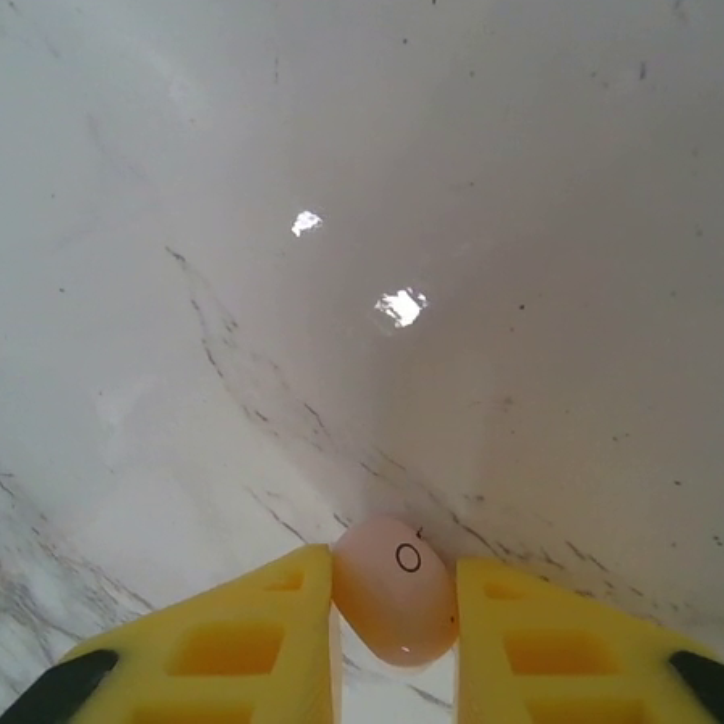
Give your best guess for how wide the held earbud located at x=397, y=570 is. Report lengths in m. Answer in JSON. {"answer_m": 0.021}
